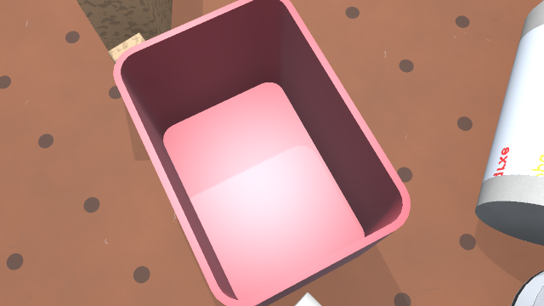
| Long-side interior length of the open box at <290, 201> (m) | 0.125 m |
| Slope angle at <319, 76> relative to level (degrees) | 90° |
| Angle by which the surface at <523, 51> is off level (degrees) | 83° |
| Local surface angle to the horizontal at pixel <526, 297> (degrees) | 90° |
